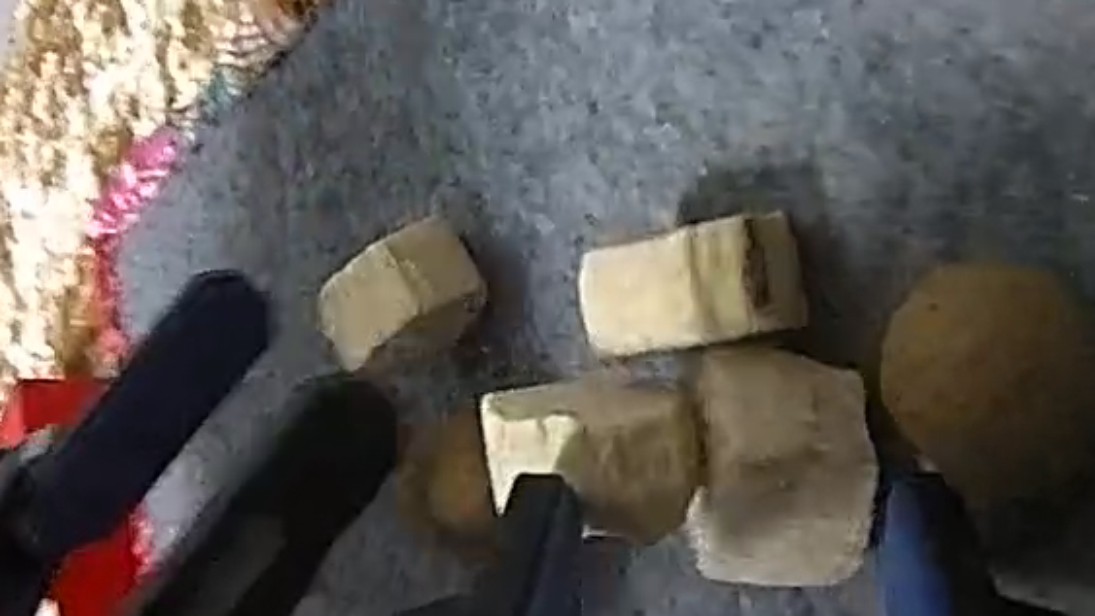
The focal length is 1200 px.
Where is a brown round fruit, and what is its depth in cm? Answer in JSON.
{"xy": [992, 356], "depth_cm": 10.8}
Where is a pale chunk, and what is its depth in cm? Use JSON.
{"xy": [788, 506], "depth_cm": 12.8}
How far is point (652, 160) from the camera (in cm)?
15.5
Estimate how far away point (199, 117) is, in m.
0.246
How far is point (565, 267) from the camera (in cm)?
16.8
